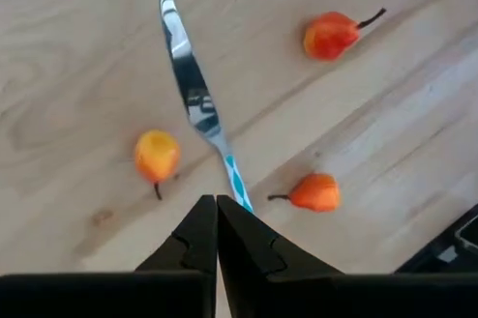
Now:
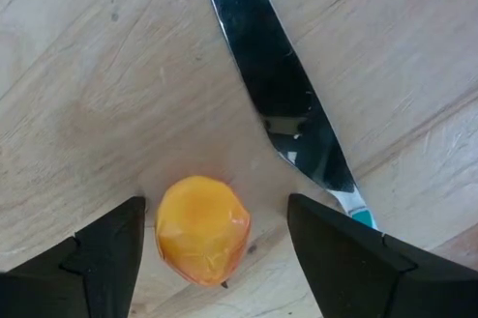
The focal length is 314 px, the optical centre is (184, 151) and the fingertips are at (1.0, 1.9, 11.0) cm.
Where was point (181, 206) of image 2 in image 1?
[148, 140]
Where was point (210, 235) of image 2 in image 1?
[161, 153]
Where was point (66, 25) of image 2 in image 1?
[98, 48]
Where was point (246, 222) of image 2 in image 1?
[176, 153]
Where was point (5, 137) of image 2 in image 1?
[49, 101]
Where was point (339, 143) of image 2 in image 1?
[218, 120]
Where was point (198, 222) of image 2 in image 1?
[156, 147]
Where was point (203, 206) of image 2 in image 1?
[159, 141]
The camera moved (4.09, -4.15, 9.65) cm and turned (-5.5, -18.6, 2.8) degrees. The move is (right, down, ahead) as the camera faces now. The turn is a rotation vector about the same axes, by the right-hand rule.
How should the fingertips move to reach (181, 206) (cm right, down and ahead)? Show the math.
Same point in image 1: (148, 140)
Lens distortion: small
Without the rotation = (148, 140) rotated by (5.5, 18.6, -2.8) degrees = (250, 108)
Disparity in y = 108 - 206 = -98 px
Pixels from centre = 108 - 151 = -43 px
Depth = (focal length * move down - pixels from centre * move ahead) / disparity = (314 * (-4.15) - (-43) * 9.65) / (-98) = (-1303.1 - (-414.95)) / (-98) = -888.15 / (-98) = 9.1 cm
Right of the camera = (x - centre x) * depth / focal length = (181 - 184) * 9.1 / 314 = -0.1 cm
Down from the camera = (y - centre y) * depth / focal length = (206 - 151) * 9.1 / 314 = 1.6 cm
Offset = (right, down, depth) - fingertips = (-0.1, 1.6, 9.1) - (1.0, 1.9, 11.0) = (-1.1, -0.3, -1.9) cm
Is that point where the fingertips would close? yes
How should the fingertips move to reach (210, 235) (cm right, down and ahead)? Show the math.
Same point in image 1: (161, 153)
Lens distortion: small
Without the rotation = (161, 153) rotated by (5.5, 18.6, -2.8) degrees = (264, 121)
Disparity in y = 121 - 235 = -114 px
Pixels from centre = 121 - 151 = -30 px
Depth = (focal length * move down - pixels from centre * move ahead) / disparity = (314 * (-4.15) - (-30) * 9.65) / (-114) = (-1303.1 - (-289.5)) / (-114) = -1013.6 / (-114) = 8.9 cm
Right of the camera = (x - centre x) * depth / focal length = (210 - 184) * 8.9 / 314 = 0.7 cm
Down from the camera = (y - centre y) * depth / focal length = (235 - 151) * 8.9 / 314 = 2.4 cm
Offset = (right, down, depth) - fingertips = (0.7, 2.4, 8.9) - (1.0, 1.9, 11.0) = (-0.3, 0.5, -2.1) cm
Is that point where the fingertips would close? yes
